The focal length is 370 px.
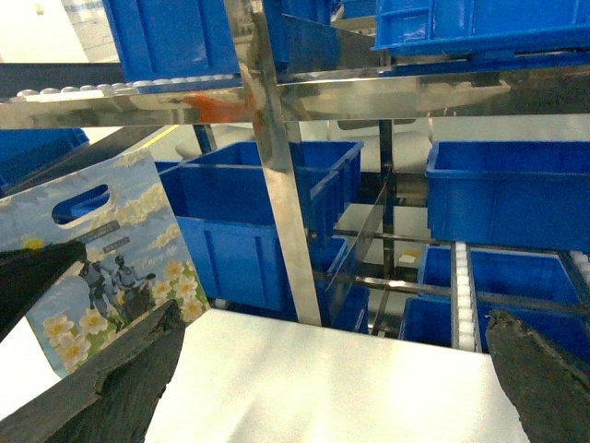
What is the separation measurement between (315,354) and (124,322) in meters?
0.285

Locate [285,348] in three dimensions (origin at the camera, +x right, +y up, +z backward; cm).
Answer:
(-2.2, -17.0, -52.6)

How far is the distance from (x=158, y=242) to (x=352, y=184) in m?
0.800

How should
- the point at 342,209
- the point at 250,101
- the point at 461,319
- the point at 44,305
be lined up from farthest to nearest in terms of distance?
1. the point at 342,209
2. the point at 461,319
3. the point at 250,101
4. the point at 44,305

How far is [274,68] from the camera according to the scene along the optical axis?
0.338 meters

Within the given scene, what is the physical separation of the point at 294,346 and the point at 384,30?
40.7cm

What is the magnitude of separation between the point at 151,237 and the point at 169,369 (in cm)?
23.8

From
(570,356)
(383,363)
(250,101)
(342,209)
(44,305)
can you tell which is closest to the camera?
(570,356)

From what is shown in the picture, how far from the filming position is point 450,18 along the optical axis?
280mm

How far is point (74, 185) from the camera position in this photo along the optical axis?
10.20 inches

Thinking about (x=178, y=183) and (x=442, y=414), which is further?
(x=178, y=183)

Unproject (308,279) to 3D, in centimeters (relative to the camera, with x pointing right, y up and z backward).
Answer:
(1.0, -6.7, -49.5)

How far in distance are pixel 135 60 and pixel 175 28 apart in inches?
4.63

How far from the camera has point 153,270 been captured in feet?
1.025

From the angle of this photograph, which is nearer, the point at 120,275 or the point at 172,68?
the point at 120,275

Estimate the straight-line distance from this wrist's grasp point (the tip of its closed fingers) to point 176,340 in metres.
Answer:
0.042

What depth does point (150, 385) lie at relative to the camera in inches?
3.22

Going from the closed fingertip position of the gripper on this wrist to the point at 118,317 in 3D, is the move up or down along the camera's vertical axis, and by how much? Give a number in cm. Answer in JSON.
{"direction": "down", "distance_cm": 4.7}

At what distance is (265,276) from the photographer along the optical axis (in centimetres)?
62.9

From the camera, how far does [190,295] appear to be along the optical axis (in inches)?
13.47

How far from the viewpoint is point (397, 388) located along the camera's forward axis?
0.454m

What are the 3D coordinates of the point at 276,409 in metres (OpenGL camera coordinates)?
(-0.031, -0.224, -0.456)

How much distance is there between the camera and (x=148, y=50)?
2.307 feet

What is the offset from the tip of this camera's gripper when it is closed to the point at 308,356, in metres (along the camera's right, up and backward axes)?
(0.001, -0.154, -0.408)

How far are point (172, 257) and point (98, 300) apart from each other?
0.227ft

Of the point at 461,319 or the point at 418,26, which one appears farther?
the point at 461,319

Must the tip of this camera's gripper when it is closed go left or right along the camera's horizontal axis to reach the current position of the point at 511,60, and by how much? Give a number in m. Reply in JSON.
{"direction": "right", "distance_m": 0.164}
